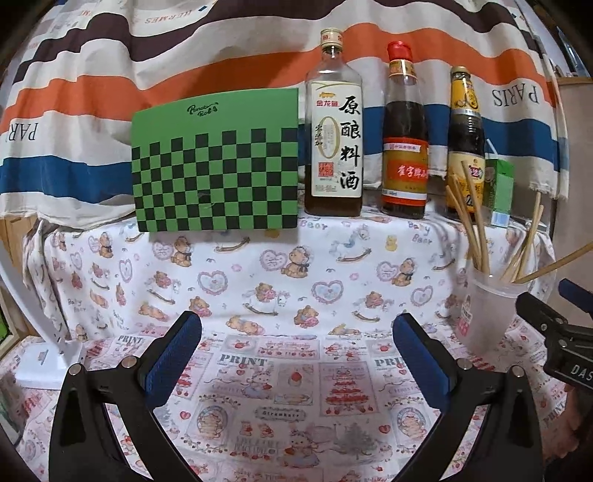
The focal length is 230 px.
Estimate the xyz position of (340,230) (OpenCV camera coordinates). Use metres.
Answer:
(0.048, -0.019, 0.237)

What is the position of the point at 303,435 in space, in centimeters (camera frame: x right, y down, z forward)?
(0.7, 15.6, 14.1)

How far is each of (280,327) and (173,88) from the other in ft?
1.158

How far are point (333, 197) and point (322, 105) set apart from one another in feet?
0.362

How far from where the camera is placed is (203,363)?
0.720 ft

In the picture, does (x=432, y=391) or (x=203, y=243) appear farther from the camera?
(x=203, y=243)

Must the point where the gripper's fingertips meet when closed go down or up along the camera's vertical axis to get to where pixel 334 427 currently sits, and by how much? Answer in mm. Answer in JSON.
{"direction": "down", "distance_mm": 119}

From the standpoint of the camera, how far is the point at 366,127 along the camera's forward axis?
0.259m

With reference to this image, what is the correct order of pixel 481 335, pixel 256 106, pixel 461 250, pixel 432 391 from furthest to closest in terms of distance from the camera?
1. pixel 461 250
2. pixel 481 335
3. pixel 256 106
4. pixel 432 391

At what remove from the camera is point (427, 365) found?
6.9cm

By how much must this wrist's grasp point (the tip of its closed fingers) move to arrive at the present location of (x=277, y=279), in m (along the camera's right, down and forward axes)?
(-0.020, 0.002, 0.125)

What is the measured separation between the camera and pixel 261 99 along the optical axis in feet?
0.558

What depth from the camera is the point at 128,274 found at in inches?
9.55

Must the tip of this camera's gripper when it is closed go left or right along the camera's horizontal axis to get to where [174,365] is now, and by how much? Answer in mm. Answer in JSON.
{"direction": "left", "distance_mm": 48}

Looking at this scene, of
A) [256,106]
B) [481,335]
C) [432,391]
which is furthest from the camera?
[481,335]

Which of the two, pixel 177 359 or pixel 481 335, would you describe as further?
pixel 481 335

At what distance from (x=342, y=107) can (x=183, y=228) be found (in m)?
0.217

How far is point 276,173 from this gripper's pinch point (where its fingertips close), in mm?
121

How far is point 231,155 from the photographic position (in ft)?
0.614

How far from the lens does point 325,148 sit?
23.8cm

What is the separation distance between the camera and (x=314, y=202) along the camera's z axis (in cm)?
26.3

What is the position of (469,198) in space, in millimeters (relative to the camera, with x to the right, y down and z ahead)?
(243, -68, 245)

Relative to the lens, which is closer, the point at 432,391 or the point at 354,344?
the point at 432,391

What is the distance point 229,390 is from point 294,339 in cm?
11.0

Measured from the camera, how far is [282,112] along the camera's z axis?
0.175 metres

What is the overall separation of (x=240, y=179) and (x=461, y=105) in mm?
321

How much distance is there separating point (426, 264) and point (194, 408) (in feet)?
1.003
